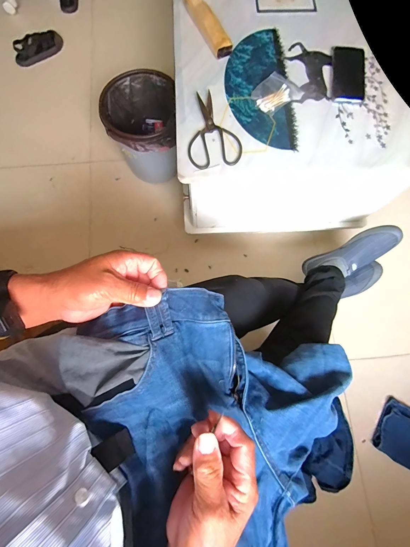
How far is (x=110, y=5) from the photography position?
119.8 centimetres

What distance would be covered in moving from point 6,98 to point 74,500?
1500mm

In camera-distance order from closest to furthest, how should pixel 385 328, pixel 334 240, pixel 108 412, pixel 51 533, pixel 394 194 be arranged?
pixel 51 533
pixel 108 412
pixel 394 194
pixel 334 240
pixel 385 328

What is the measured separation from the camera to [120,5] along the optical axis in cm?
118.9

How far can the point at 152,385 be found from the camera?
30.9cm

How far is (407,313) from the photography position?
1038 mm

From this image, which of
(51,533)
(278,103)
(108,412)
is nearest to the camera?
(51,533)

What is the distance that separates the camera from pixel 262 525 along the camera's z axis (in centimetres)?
35.1

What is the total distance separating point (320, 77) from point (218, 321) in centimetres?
67.1

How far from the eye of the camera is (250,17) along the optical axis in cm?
68.9

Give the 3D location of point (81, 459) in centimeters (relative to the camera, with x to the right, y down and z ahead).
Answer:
(-12.2, 18.3, 26.2)

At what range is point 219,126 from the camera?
60.1cm

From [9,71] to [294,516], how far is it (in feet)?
6.806

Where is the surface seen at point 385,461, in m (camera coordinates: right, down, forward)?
(0.813, 0.845, 1.200)

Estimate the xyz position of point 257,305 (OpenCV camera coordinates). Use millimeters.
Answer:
(104, 64, 532)

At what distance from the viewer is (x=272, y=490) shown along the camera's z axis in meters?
0.360

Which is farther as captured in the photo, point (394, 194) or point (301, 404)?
point (394, 194)

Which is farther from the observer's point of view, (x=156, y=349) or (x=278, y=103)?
(x=278, y=103)

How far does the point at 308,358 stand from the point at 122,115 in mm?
934

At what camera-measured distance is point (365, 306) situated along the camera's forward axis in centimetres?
113.0

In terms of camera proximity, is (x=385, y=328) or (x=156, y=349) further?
(x=385, y=328)

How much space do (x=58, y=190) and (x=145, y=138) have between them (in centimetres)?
45.9

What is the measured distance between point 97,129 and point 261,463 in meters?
1.221
